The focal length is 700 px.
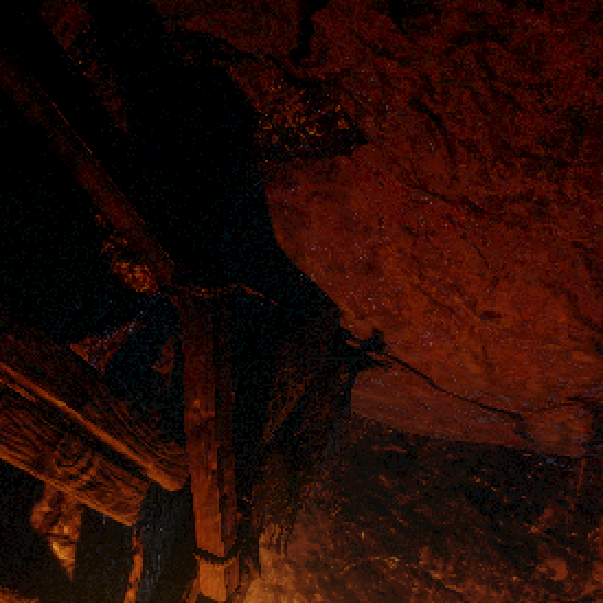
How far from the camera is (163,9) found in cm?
280

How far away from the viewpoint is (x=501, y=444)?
18.2 ft

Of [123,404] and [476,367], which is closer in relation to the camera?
[123,404]

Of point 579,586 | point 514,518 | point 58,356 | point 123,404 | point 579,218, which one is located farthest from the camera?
point 514,518

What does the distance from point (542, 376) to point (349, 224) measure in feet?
4.70

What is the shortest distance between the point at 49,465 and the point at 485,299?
222 cm

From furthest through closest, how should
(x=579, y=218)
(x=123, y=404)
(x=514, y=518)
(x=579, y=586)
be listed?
(x=514, y=518) → (x=579, y=586) → (x=123, y=404) → (x=579, y=218)

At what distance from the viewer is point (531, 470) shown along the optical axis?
5386 millimetres

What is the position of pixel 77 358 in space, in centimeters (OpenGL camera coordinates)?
(-93, -24, -280)

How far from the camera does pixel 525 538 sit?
5.18m

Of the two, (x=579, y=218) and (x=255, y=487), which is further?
(x=255, y=487)

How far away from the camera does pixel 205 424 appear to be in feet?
10.5

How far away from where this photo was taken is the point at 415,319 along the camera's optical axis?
4.05 meters

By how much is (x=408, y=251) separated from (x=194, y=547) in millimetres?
1878

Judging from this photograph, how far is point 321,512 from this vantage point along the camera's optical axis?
5661mm

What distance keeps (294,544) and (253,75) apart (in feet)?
12.5

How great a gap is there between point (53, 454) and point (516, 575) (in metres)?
3.73

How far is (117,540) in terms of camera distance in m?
3.68

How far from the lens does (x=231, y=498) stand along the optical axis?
3.49 metres

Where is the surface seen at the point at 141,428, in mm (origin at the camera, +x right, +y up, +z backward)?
(-782, -626, -3277)

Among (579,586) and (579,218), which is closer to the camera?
(579,218)

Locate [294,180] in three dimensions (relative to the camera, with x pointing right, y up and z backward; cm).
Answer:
(-6, 54, -353)

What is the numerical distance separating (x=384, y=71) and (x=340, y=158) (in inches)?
27.2
